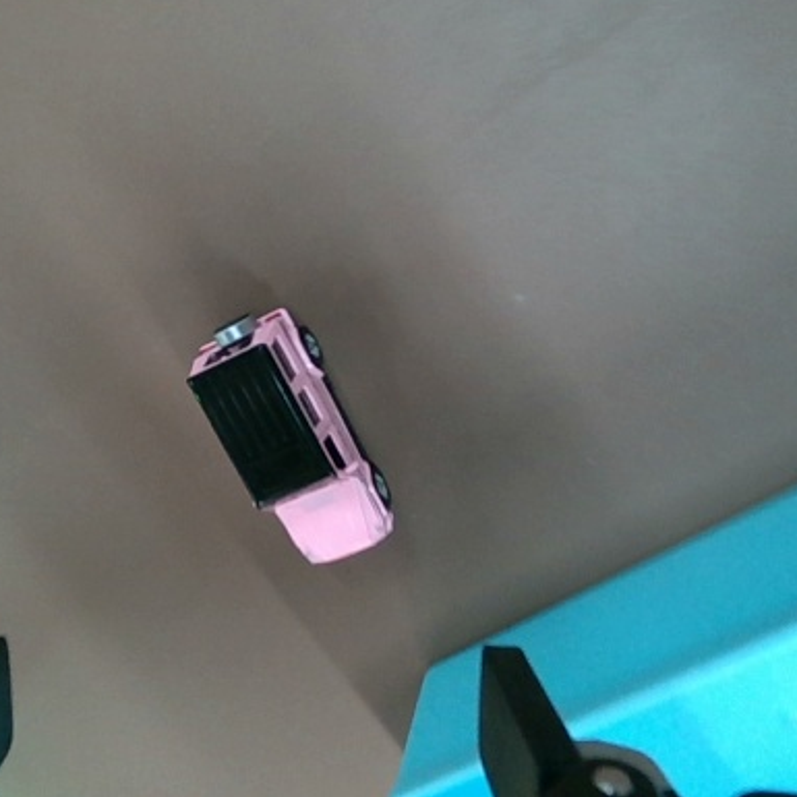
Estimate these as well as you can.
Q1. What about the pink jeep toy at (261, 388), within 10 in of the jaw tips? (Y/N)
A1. Y

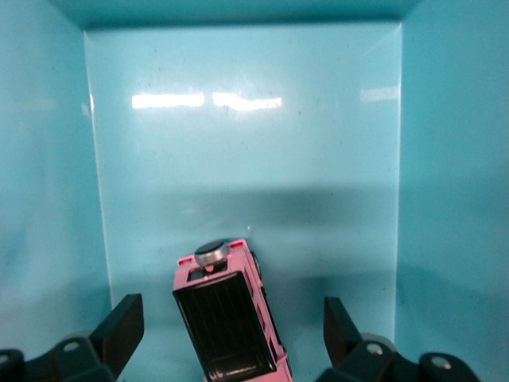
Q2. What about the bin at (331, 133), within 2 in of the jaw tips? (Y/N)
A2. N

